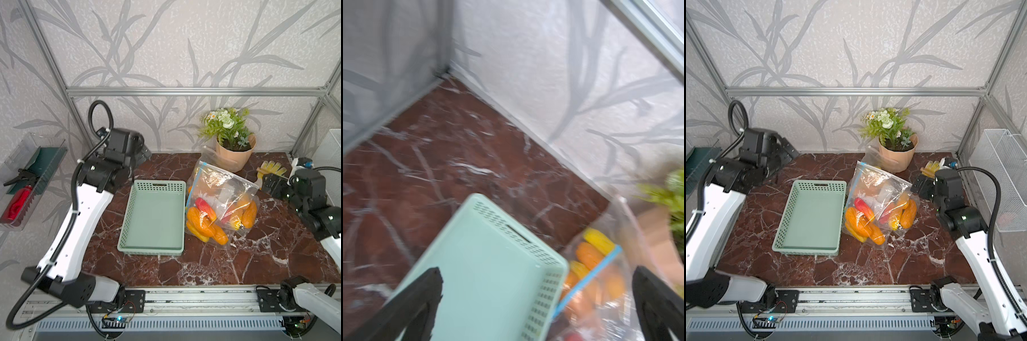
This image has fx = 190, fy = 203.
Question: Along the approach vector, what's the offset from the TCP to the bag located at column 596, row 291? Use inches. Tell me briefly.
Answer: It's 8.7 in.

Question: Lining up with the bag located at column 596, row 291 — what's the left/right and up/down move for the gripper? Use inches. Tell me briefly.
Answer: Shift 5.8 in right and 14.3 in down.

